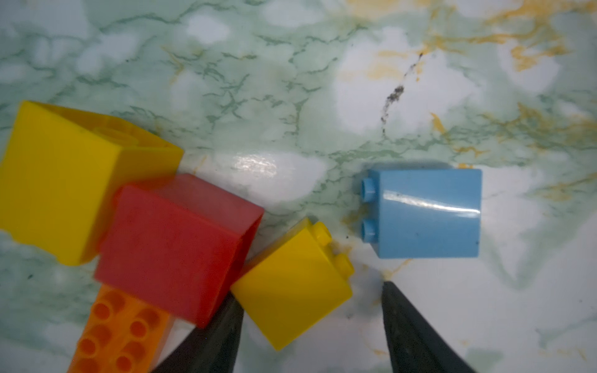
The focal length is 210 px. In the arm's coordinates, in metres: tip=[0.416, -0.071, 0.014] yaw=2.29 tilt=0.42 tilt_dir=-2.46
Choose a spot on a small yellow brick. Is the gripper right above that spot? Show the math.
Small yellow brick: at (290, 286)
Spot straight below the gripper: (308, 293)
Gap right in the image ≈ -0.007 m
Gap up in the image ≈ 0.012 m
Image right, in the arm's axes = (cos(yaw), sin(yaw)) = (cos(2.29), sin(2.29)) = (-0.659, 0.752)
Image up, in the arm's axes = (-sin(yaw), cos(yaw)) = (-0.752, -0.659)
Move = gap right × image right + gap up × image up = -0.007 × (-0.659, 0.752) + 0.012 × (-0.752, -0.659) = (-0.004, -0.013) m
New position = tip + move = (0.416, -0.071) + (-0.004, -0.013) = (0.412, -0.084) m
Distance to move = √((-0.004)² + (-0.013)²) = 0.014 m
Lined up (within 0.02 m)? 0.014 < 0.02, so yes
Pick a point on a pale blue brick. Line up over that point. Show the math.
Pale blue brick: at (426, 213)
Spot straight below the gripper: (308, 293)
Gap right in the image ≈ 0.043 m
Gap up in the image ≈ 0.038 m
Image right, in the arm's axes = (cos(yaw), sin(yaw)) = (cos(2.29), sin(2.29)) = (-0.659, 0.752)
Image up, in the arm's axes = (-sin(yaw), cos(yaw)) = (-0.752, -0.659)
Move = gap right × image right + gap up × image up = 0.043 × (-0.659, 0.752) + 0.038 × (-0.752, -0.659) = (-0.057, 0.007) m
New position = tip + move = (0.416, -0.071) + (-0.057, 0.007) = (0.359, -0.064) m
Distance to move = √((-0.057)² + 0.007²) = 0.057 m
Lined up before the move (within 0.02 m)? 0.057 ≥ 0.02, so no
